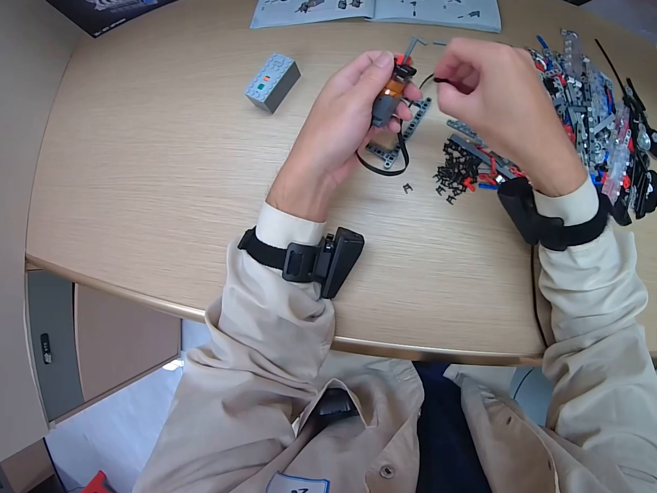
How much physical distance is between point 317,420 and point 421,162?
0.312 meters

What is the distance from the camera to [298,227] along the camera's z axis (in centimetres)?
28.0

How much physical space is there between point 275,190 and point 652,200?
0.502m

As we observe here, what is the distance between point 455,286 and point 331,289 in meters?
0.141

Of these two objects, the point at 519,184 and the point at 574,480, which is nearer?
the point at 574,480

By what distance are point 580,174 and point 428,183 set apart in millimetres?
181

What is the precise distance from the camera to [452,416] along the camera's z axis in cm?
31.3

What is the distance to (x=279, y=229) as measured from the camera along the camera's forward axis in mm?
281

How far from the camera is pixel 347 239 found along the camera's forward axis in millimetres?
312

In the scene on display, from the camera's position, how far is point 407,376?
390mm

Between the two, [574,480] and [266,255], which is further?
[266,255]

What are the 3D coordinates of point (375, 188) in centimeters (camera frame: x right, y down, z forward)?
(5.3, -6.6, 36.4)

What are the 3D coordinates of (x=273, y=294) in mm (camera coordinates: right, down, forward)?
(-48, 41, 280)

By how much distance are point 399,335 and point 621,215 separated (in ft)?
1.127

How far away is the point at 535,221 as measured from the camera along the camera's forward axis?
0.248 metres

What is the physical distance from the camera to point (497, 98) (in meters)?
0.194

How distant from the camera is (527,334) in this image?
33.4 centimetres

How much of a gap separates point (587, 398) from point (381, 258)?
0.266m

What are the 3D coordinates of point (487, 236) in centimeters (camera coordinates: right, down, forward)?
(18.0, -1.2, 34.3)

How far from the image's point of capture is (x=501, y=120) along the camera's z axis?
19.8cm
